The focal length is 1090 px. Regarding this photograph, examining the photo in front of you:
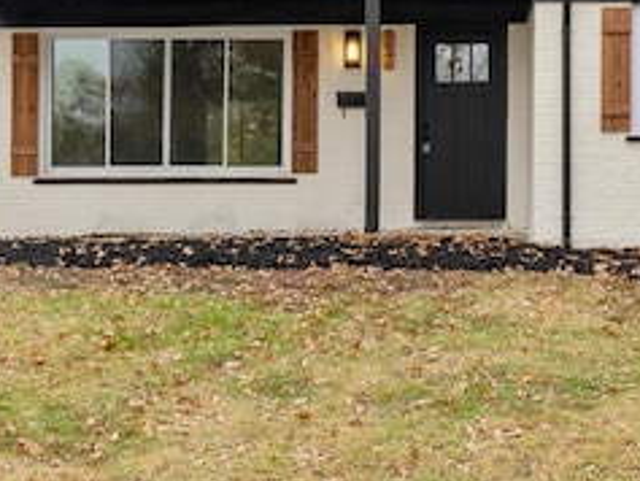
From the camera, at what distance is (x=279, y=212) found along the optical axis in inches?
492

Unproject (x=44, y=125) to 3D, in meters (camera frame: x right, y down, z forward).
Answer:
(-3.03, -1.29, 12.86)

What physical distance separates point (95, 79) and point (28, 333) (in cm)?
549

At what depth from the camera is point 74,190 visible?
12.7 m

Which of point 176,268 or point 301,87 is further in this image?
point 301,87

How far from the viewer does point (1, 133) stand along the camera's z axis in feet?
42.2

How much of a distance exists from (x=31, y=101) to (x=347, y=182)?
11.9ft

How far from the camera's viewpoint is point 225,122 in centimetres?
1269

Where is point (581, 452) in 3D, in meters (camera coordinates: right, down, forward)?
(1.33, 1.08, 5.41)

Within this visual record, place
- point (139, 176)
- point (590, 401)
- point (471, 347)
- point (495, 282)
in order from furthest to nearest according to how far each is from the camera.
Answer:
point (139, 176) → point (495, 282) → point (471, 347) → point (590, 401)

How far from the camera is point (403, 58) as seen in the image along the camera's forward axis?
12174 millimetres

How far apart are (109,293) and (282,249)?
6.42 feet

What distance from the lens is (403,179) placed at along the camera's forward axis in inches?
482

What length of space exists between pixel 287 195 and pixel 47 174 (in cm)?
268

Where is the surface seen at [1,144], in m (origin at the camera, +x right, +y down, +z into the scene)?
(-3.49, -1.07, 12.86)

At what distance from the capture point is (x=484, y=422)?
5.87 m

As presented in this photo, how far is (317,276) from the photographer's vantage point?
30.7 feet

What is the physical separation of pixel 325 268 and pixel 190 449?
157 inches

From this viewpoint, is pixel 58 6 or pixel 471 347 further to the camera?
pixel 58 6

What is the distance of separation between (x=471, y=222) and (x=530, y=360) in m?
5.45

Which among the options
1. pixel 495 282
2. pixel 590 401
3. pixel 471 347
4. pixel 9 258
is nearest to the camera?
pixel 590 401

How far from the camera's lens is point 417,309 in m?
8.15

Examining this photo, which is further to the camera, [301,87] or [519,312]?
[301,87]
